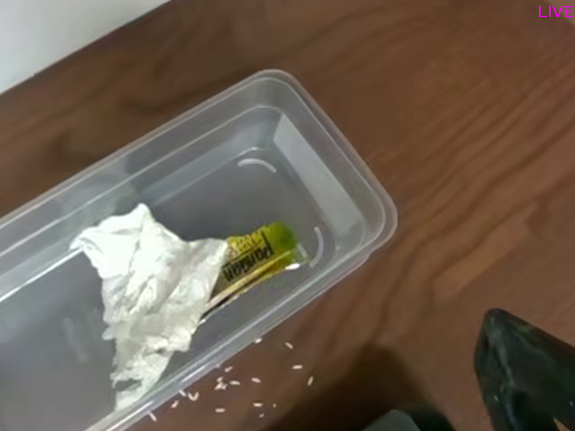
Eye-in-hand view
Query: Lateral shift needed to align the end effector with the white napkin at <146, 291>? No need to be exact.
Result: 0.05 m to the left, roughly.
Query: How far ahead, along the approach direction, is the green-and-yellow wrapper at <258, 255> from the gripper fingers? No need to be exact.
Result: Something like 0.24 m.
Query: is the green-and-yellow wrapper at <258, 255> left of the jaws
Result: no
